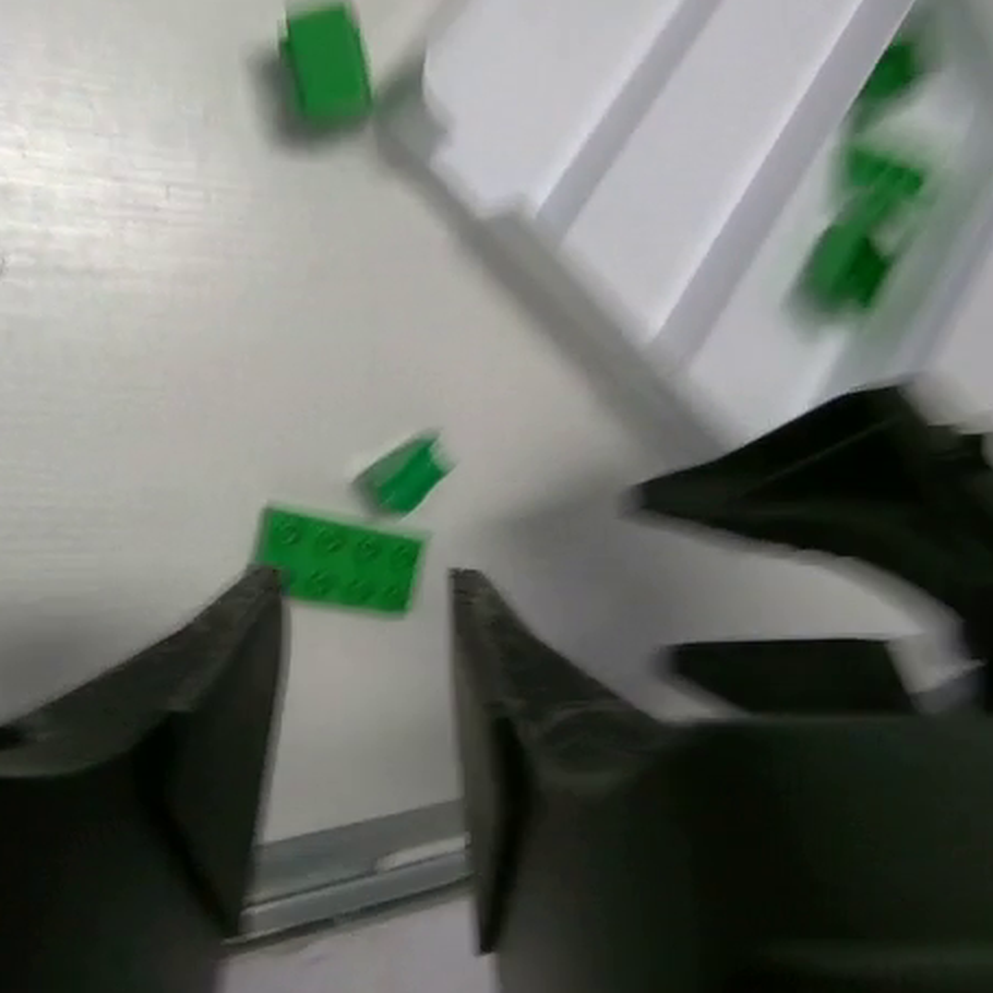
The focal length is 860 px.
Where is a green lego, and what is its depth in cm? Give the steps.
Location: (341, 564)
Opposite edges: (328, 603), (345, 522)
Apparent size = sqrt((345 - 328)**2 + (603 - 522)**2) = 83 px
Real size ~ 3.0 cm
Distance = focal length * real size / apparent size = 860 * 3.0 / 83 = 31.1 cm
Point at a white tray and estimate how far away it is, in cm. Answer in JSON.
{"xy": [627, 116], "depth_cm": 36.0}
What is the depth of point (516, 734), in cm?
7.8
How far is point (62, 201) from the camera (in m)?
0.262
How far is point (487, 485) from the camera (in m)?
0.350
